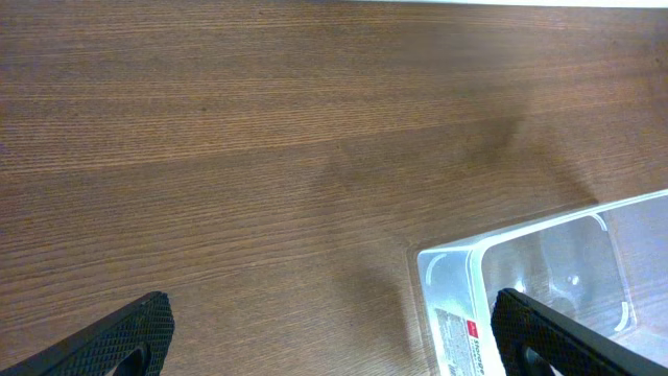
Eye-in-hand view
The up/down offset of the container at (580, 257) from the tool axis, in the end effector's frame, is 0.185 m down.
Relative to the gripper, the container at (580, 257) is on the right.
